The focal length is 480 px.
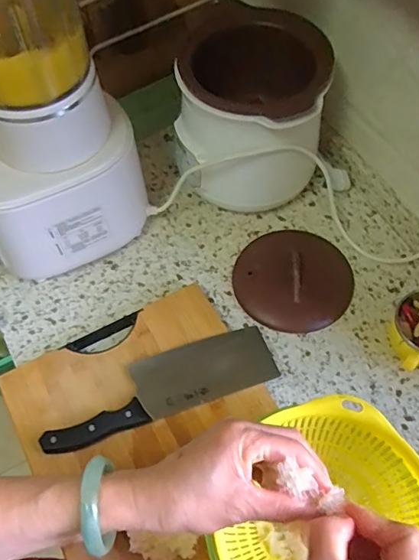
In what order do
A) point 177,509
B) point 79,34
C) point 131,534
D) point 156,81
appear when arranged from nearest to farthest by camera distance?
point 177,509, point 131,534, point 79,34, point 156,81

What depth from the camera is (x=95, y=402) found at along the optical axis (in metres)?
0.577

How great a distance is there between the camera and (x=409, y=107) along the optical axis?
0.641 metres

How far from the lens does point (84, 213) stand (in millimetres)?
628

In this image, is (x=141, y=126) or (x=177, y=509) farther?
(x=141, y=126)

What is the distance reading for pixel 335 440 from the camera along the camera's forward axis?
50.8 centimetres

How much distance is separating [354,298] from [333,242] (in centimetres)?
10.5

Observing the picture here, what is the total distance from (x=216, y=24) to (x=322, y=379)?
1.605 ft

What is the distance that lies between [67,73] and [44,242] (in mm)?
207

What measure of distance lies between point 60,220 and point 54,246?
46mm

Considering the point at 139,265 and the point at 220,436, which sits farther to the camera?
the point at 139,265

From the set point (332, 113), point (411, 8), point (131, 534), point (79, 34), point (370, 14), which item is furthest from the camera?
point (332, 113)

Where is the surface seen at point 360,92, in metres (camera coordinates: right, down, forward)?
(0.214, -0.260, 0.715)

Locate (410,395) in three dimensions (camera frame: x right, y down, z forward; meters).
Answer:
(0.258, 0.149, 0.599)

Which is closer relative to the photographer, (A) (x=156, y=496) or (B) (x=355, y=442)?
(A) (x=156, y=496)

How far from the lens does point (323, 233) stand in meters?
0.751

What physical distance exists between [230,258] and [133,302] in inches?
6.23

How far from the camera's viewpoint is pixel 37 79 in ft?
1.687

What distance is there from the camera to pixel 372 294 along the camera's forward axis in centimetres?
68.2

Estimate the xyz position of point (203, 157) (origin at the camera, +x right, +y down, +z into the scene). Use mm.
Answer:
(-9, -167, 694)

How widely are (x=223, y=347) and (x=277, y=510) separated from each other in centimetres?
32.5

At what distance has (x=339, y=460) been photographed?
1.703ft

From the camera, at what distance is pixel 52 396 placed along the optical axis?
58.1 centimetres
